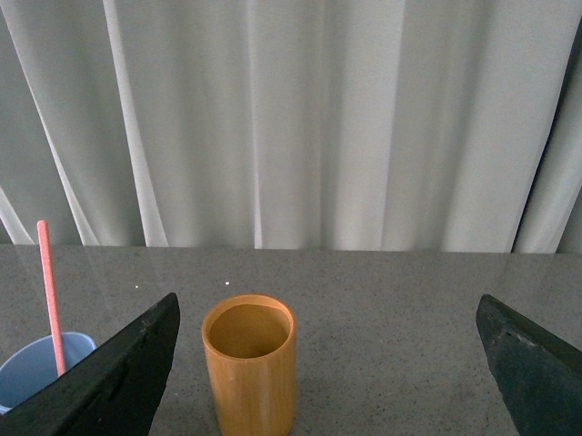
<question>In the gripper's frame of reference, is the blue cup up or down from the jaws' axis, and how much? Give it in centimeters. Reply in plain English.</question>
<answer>21.3 cm down in the wrist view.</answer>
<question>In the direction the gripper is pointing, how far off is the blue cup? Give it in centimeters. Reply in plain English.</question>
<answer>About 13.9 cm, forward only.</answer>
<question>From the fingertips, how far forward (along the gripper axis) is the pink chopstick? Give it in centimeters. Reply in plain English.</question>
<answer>About 20.3 cm.</answer>
